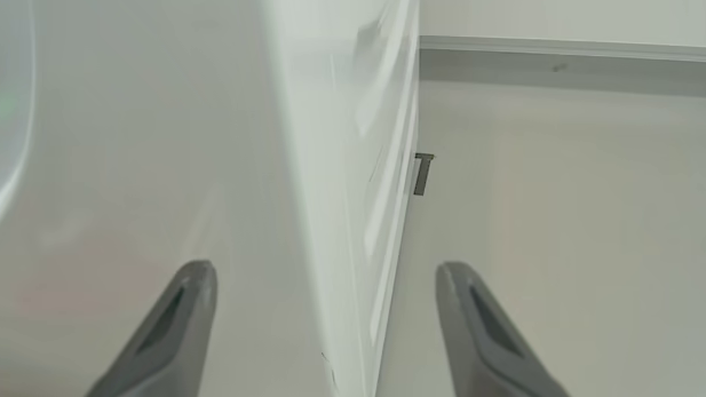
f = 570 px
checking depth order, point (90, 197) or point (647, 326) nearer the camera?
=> Point (90, 197) is closest.
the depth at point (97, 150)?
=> About 190 millimetres.
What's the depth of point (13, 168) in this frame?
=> Close to 221 millimetres.
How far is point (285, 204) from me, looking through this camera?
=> The camera is 195 millimetres from point (285, 204).
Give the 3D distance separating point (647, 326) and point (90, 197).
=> Roughly 473 millimetres in a straight line.
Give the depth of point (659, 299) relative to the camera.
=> Depth: 524 millimetres.
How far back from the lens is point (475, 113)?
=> Its depth is about 748 millimetres.
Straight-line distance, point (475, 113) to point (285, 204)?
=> Roughly 593 millimetres in a straight line.
